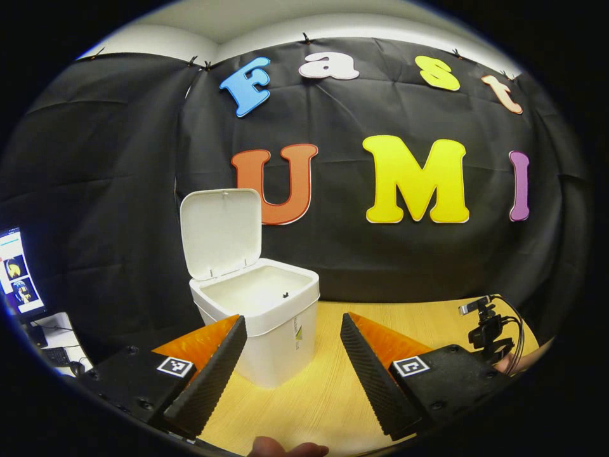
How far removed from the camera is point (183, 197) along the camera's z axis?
0.685 meters

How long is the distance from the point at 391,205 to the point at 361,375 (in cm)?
54.4

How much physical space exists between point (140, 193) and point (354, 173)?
0.750m

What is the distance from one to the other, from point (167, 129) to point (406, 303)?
1.232 metres

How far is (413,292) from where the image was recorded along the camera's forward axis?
1.976 feet

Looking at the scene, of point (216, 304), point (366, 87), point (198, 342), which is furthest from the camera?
point (366, 87)

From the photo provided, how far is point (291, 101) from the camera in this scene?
1.952 feet

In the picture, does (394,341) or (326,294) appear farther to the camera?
(326,294)

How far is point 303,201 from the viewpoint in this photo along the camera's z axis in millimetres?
628

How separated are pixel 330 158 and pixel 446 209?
402 millimetres

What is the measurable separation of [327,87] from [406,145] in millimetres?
366

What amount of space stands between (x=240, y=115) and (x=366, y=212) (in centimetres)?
61.2

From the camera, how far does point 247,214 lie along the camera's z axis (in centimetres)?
42.1

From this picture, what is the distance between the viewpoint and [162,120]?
1.892 feet

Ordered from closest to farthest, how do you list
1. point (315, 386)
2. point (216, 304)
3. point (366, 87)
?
point (216, 304), point (315, 386), point (366, 87)

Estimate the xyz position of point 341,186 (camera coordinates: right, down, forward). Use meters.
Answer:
(0.112, -0.142, 0.591)

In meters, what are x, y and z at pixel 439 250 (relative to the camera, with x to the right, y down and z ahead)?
(0.420, 0.074, 0.528)

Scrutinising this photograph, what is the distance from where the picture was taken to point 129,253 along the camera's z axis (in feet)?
1.714

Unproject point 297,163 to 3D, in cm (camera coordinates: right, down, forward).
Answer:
(-2.2, -23.8, 62.2)

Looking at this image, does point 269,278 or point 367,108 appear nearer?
point 269,278

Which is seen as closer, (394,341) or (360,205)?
(394,341)

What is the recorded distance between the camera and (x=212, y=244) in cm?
36.0

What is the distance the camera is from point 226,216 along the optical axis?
37.9 cm
